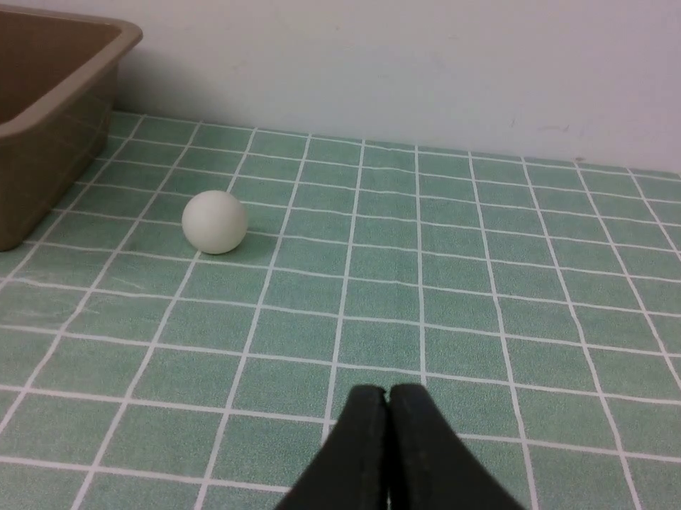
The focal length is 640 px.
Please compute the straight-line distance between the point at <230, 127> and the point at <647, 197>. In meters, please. Straight line: 0.371 m.
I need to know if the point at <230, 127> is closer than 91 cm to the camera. yes
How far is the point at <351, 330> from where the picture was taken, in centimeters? Somewhere near 37.0 cm.
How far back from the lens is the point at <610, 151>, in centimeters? Somewhere near 58.2 cm.
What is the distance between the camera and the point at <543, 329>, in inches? The point at <543, 329> sits about 15.2 in away.
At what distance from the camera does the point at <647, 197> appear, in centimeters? The point at <647, 197> sits about 54.5 cm away.
